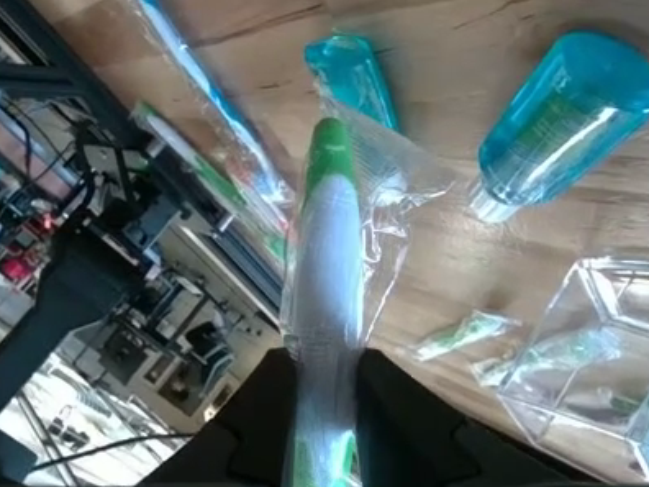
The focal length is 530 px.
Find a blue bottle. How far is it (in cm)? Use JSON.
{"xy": [592, 95], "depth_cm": 15.4}
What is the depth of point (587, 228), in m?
0.235
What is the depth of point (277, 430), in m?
0.068
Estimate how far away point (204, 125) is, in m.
0.385
